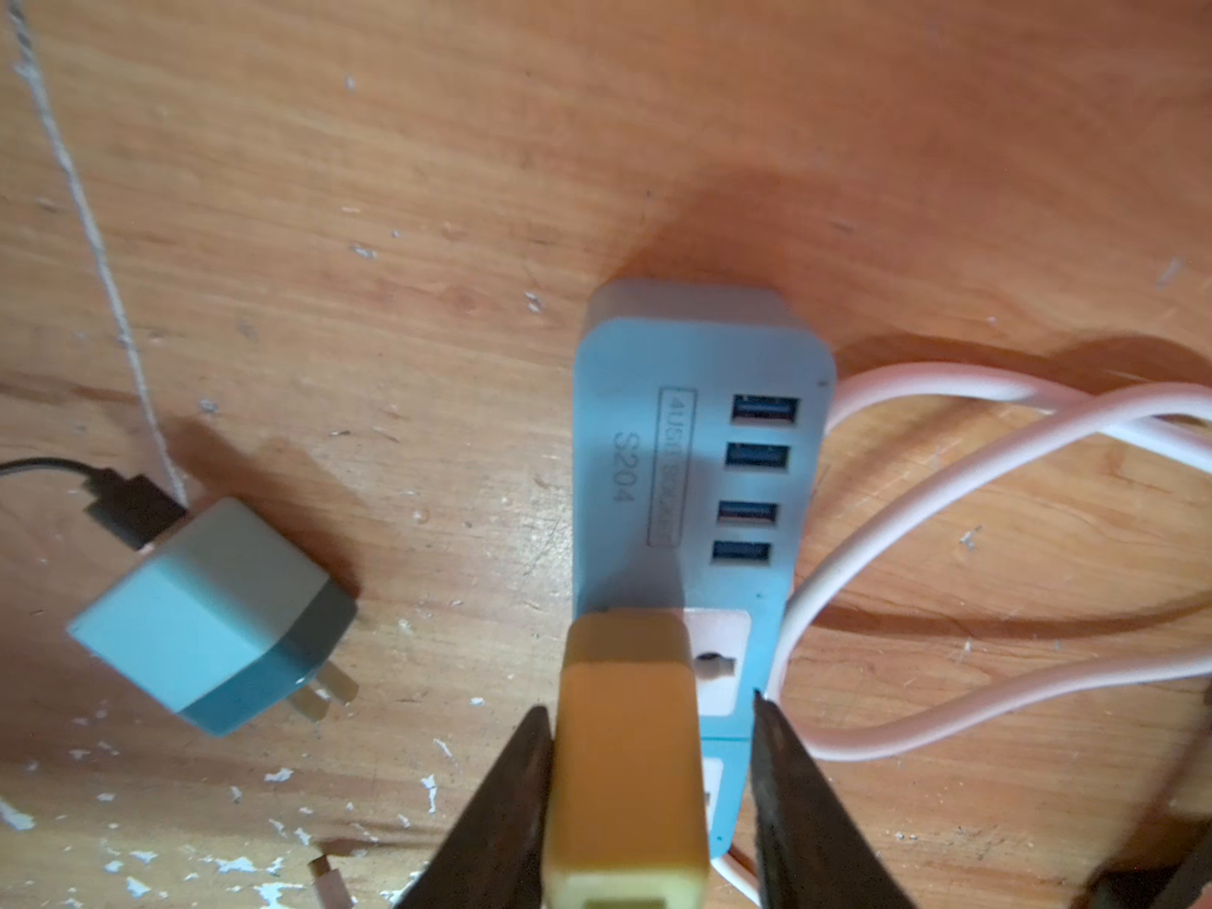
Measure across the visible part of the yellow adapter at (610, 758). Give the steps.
Actual span ≈ 2.4 cm
Edge pixels: (554, 758), (701, 758)
Span in pixels = 701 - 554 = 147 px
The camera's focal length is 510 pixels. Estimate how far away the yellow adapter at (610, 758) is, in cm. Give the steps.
Distance = focal length × actual span / span in pixels = 510 × 2.4 / 147 = 8.3 cm
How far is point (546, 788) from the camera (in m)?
0.084
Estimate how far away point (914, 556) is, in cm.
15.3
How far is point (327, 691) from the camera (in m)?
0.145
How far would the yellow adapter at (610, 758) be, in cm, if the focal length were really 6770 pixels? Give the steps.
Distance = focal length × actual span / span in pixels = 6770 × 2.4 / 147 = 110.5 cm
